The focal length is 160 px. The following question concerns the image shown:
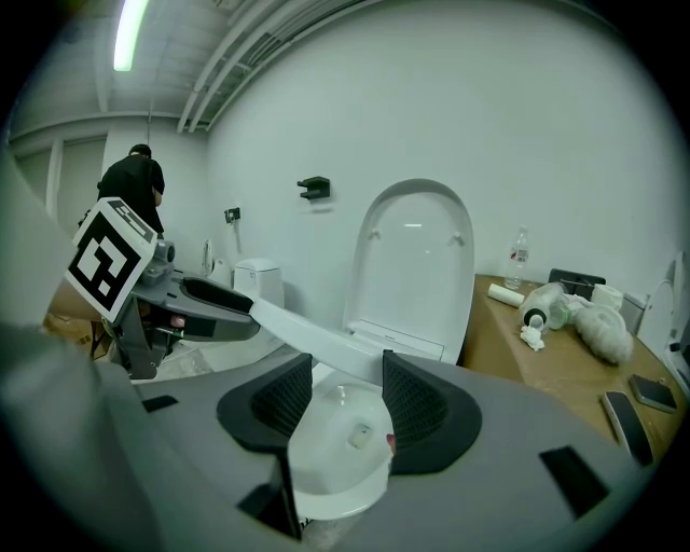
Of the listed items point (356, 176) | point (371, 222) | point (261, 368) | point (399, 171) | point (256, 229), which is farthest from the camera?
point (256, 229)

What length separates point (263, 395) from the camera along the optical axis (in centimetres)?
6.1

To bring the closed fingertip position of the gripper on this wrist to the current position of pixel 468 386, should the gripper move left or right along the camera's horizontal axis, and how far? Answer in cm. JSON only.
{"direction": "right", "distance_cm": 6.4}

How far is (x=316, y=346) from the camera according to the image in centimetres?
12.2

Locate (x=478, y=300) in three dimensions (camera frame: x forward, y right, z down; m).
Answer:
(0.398, 0.389, 0.074)

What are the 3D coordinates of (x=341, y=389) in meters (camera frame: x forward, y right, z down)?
(0.485, -0.015, 0.388)

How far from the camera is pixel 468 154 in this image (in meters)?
0.470

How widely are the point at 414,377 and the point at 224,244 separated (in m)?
2.275

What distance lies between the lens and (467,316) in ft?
1.144

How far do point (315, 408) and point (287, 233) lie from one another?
1029 mm

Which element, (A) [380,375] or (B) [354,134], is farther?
(B) [354,134]

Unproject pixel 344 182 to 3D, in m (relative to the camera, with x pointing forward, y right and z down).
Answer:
(0.784, -0.006, -0.485)

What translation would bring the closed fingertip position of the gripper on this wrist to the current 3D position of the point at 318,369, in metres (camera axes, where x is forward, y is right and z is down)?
(0.319, -0.071, 0.217)

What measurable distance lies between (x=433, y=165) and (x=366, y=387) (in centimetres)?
89.5

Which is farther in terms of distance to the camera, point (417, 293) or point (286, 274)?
point (286, 274)

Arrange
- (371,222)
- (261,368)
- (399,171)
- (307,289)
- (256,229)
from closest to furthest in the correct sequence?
(261,368)
(371,222)
(399,171)
(307,289)
(256,229)

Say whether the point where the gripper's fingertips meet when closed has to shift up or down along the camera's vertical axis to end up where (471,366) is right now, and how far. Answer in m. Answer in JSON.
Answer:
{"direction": "down", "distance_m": 0.173}

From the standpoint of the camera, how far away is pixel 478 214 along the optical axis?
0.520m

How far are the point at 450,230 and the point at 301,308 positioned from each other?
110.4 cm

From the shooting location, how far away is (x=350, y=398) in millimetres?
489

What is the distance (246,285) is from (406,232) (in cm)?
99.6

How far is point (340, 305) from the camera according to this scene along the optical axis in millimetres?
1008

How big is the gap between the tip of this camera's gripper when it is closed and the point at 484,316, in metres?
0.422

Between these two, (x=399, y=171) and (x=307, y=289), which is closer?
(x=399, y=171)

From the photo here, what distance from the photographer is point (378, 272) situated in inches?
21.14

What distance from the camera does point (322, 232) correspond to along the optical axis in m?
0.935

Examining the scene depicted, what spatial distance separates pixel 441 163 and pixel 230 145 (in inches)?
79.85
